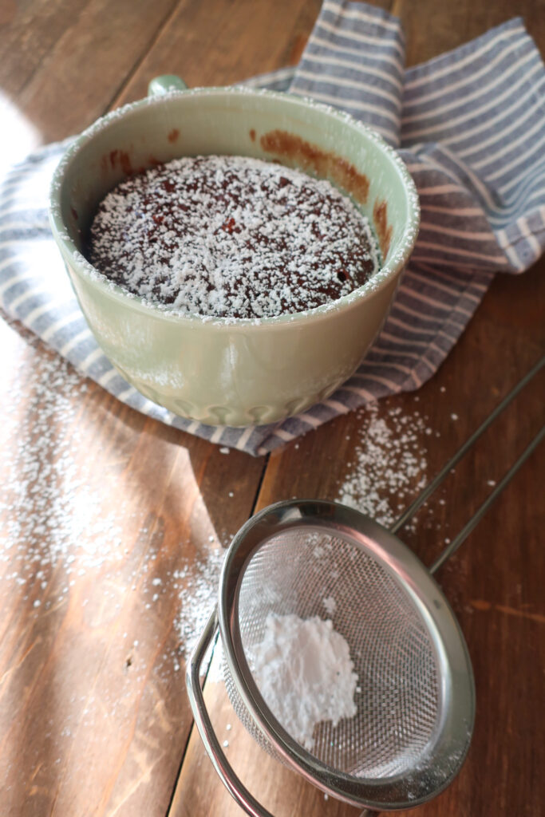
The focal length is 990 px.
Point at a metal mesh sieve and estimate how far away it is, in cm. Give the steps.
Location: (376, 637)
Edge pixels: (273, 507), (432, 793)
Size in pixels = √((432 − 273)² + (793 − 507)²) = 327 px
Real size ≈ 9.2 cm
Depth = focal length × real size ÷ size in pixels = 990 × 9.2 ÷ 327 = 27.9 cm
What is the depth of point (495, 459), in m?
0.321
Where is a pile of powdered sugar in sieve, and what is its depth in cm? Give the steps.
Location: (305, 674)
Edge pixels: (283, 615), (311, 747)
Size in pixels = √((311 − 283)² + (747 − 615)²) = 135 px
Real size ≈ 3.7 cm
Depth = focal length × real size ÷ size in pixels = 990 × 3.7 ÷ 135 = 27.1 cm
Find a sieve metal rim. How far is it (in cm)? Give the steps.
Location: (436, 627)
Edge pixels: (274, 505), (433, 796)
Size in pixels = √((433 − 274)² + (796 − 505)²) = 332 px
Real size ≈ 9.0 cm
Depth = focal length × real size ÷ size in pixels = 990 × 9.0 ÷ 332 = 26.8 cm
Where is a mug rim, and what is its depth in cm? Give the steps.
Location: (232, 321)
Edge pixels: (49, 203), (418, 223)
Size in pixels = √((418 − 49)² + (223 − 203)²) = 370 px
Real size ≈ 10.1 cm
Depth = focal length × real size ÷ size in pixels = 990 × 10.1 ÷ 370 = 27.0 cm
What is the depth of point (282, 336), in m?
0.257
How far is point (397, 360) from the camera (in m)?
0.339
